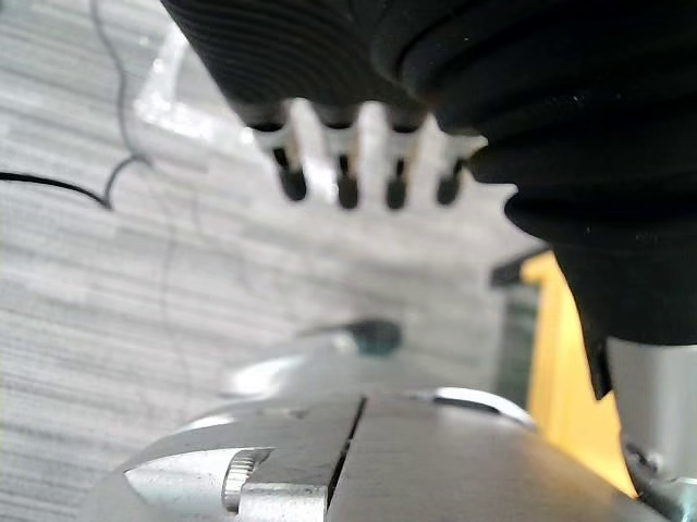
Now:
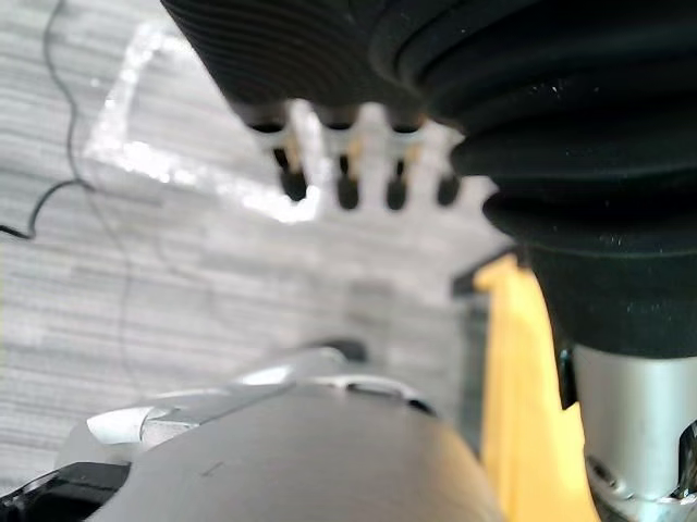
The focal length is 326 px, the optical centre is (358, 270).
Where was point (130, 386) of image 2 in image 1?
[170, 349]
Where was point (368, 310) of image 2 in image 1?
[405, 293]
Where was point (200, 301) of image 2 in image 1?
[241, 271]
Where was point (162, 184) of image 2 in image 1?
[208, 149]
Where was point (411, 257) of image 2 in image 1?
[451, 243]
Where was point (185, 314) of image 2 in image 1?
[226, 283]
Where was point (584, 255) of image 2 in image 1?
on the gripper
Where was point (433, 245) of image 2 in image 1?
[475, 232]
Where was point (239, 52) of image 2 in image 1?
on the gripper
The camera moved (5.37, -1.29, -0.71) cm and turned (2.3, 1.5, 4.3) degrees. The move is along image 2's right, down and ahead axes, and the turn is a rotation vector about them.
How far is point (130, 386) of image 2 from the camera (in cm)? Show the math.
Match in image 1: (170, 349)
Lens distortion: small
Corrected for the turn = (170, 349) rotated by (-2.3, -1.5, -4.3) degrees = (163, 379)
Parallax in x = 163 − 130 = 33 px
Pixels from centre = 163 − 358 = -195 px
Depth = (focal length × move right − pixels from centre × move ahead) / parallax = (326 × 5.37 − (-195) × (-0.71)) / 33 = (1750.62 − 138.45) / 33 = 1612.17 / 33 = 48.9 cm
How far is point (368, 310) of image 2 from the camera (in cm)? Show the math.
Match in image 1: (405, 293)
Lens distortion: small
Corrected for the turn = (405, 293) rotated by (-2.3, -1.5, -4.3) degrees = (399, 303)
Parallax in x = 399 − 368 = 31 px
Pixels from centre = 399 − 358 = 41 px
Depth = (focal length × move right − pixels from centre × move ahead) / parallax = (326 × 5.37 − 41 × (-0.71)) / 31 = (1750.62 − (-29.11)) / 31 = 1779.73 / 31 = 57.4 cm
